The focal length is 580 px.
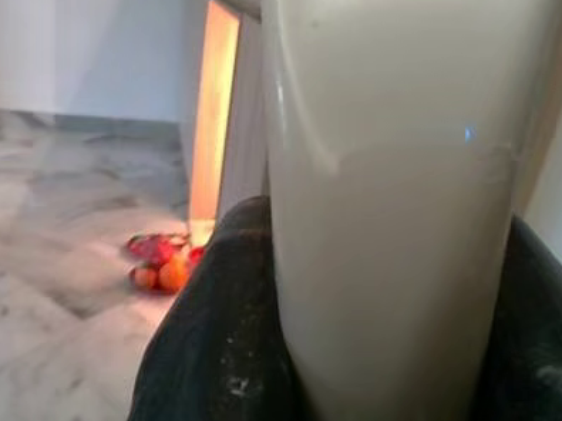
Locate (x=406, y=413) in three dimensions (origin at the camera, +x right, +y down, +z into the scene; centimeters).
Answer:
(1.3, 2.1, 5.9)

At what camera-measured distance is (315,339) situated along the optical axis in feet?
0.186

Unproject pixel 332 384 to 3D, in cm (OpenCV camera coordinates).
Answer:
(0.5, 1.8, 5.8)

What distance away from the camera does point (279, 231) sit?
5.8cm

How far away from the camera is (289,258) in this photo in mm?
57

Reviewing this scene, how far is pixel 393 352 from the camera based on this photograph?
0.056m

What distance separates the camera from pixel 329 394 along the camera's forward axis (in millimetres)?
59

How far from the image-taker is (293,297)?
0.187ft

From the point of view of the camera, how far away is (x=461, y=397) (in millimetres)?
60

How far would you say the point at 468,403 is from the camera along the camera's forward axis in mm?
61

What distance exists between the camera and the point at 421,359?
0.056 meters

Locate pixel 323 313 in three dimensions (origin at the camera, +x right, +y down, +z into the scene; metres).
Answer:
(0.004, 0.010, 0.056)
